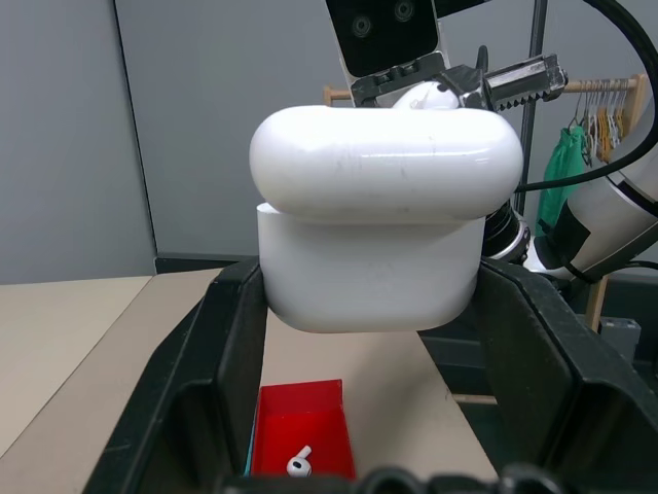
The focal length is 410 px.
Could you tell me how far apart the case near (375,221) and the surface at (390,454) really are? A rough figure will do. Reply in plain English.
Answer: 28cm or so.
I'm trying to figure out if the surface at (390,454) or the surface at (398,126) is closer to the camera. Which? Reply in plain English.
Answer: The surface at (398,126) is nearer the lens.
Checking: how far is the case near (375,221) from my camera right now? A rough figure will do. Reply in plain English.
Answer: I'd estimate 8cm.
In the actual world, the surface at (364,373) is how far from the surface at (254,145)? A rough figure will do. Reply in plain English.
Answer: They're about 35cm apart.
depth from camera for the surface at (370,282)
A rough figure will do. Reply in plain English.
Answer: Roughly 9cm.
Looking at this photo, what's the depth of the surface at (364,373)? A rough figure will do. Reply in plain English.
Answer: About 40cm.
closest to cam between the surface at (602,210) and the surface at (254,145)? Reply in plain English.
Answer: Going with the surface at (254,145).
